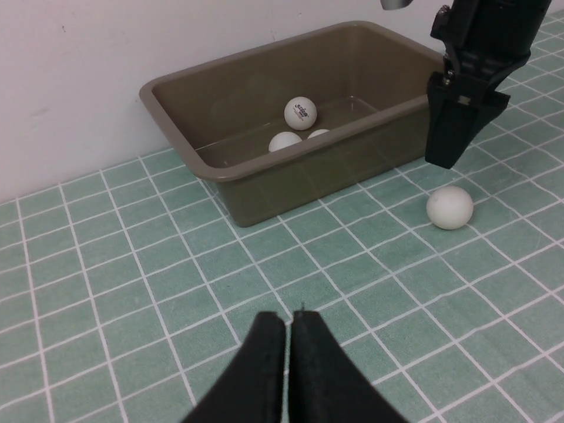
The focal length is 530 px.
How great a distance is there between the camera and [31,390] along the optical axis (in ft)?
1.344

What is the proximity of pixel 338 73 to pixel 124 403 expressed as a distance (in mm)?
480

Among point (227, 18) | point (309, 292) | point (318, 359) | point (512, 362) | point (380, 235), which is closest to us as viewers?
point (318, 359)

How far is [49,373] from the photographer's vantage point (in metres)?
0.420

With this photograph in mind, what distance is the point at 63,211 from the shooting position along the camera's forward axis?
1.927 feet

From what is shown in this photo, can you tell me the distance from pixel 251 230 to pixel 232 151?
15.3 centimetres

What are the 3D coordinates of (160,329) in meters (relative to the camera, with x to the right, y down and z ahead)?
(-0.102, 0.099, 0.443)

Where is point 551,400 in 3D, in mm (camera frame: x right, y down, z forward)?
(183, 128, 363)

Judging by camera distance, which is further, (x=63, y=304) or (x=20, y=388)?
(x=63, y=304)

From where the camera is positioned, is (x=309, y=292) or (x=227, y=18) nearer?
(x=309, y=292)

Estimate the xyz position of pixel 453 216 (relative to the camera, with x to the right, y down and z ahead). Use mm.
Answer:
(154, 5, 479)

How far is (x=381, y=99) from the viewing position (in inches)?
26.36

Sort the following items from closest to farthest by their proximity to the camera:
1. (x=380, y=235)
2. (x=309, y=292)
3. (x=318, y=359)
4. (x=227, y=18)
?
(x=318, y=359)
(x=309, y=292)
(x=380, y=235)
(x=227, y=18)

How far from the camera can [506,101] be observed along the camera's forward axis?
382 mm

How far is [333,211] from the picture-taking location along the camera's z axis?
1.765 feet

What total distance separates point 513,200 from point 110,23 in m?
0.453

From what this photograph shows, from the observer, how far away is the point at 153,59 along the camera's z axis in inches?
23.99

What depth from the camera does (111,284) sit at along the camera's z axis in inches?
19.30

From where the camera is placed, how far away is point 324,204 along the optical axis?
1.798 feet

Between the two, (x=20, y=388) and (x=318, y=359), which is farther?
(x=20, y=388)

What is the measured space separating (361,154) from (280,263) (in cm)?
13.8

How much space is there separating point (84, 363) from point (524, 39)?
408mm

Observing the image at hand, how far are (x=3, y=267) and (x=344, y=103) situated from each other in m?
0.451
